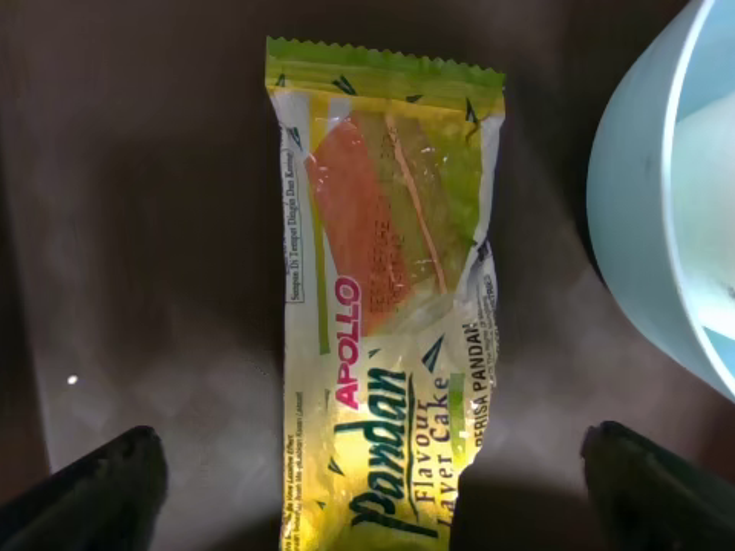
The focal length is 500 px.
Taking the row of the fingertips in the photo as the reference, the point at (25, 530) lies below it.
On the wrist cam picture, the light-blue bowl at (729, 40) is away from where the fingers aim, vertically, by 7 cm up.
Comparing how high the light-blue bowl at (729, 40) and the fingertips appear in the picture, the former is higher.
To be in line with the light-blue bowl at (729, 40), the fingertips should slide 10 cm right.
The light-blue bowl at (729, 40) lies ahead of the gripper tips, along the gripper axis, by 8 cm.
